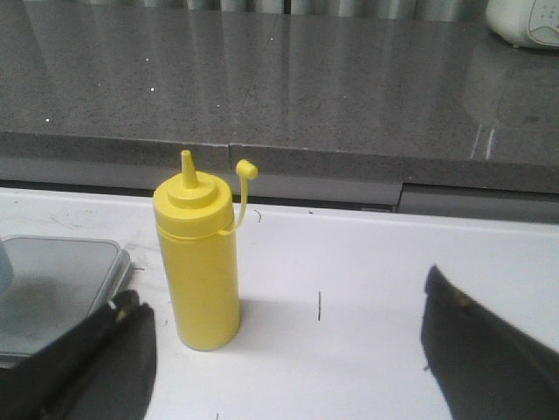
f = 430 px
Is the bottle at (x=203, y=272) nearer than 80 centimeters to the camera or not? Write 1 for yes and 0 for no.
1
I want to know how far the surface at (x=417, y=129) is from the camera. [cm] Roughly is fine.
Roughly 57 centimeters
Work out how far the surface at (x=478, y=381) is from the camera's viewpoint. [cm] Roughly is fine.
Roughly 9 centimeters
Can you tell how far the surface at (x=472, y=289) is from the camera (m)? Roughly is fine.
Roughly 0.48 meters
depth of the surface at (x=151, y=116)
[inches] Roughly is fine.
Roughly 23 inches
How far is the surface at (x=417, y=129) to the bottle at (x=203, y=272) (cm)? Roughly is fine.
Roughly 37 centimeters
